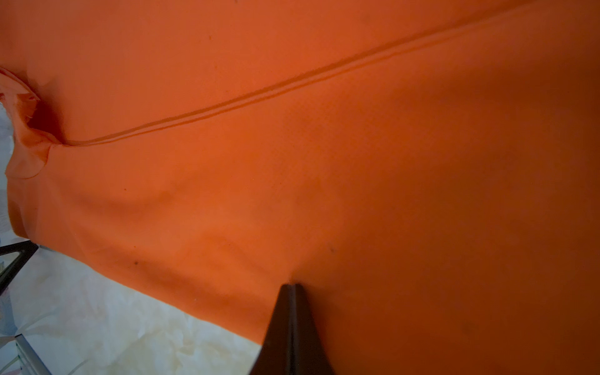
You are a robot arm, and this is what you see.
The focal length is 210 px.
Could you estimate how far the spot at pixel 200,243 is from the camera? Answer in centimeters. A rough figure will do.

12 centimeters

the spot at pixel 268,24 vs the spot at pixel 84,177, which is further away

the spot at pixel 84,177

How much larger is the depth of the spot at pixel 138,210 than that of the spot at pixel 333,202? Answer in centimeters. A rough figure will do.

5 centimeters

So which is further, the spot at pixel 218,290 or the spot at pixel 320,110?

the spot at pixel 218,290

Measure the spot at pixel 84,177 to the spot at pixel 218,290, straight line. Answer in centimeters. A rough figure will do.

15 centimeters

